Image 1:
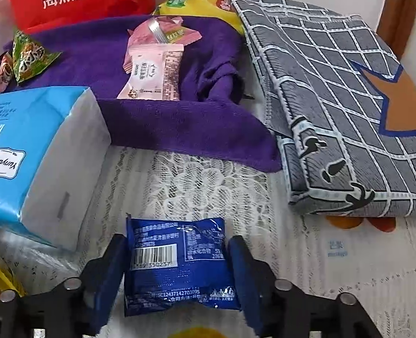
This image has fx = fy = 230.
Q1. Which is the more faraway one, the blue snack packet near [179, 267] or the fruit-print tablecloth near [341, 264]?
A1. The fruit-print tablecloth.

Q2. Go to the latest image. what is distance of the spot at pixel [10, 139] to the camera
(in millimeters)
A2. 81 millimeters.

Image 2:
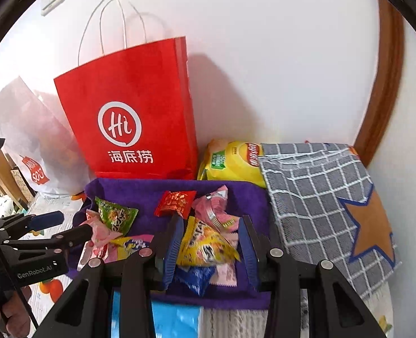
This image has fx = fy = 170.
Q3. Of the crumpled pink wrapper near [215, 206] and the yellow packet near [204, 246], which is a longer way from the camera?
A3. The crumpled pink wrapper.

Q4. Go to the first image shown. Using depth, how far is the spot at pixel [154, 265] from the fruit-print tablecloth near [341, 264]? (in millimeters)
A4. 116 millimeters.

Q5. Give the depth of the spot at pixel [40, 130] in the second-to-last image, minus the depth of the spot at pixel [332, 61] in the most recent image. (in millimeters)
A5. -165 millimeters.

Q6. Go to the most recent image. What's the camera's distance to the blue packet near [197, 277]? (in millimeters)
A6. 194 millimeters.

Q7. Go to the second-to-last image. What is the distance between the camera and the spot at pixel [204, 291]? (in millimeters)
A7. 95 millimeters.

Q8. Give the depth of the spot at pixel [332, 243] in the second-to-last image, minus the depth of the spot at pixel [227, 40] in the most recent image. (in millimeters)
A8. -129 millimeters.

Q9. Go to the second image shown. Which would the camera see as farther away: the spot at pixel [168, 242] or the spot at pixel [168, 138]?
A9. The spot at pixel [168, 138].

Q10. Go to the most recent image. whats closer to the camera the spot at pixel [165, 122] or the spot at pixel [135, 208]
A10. The spot at pixel [165, 122].

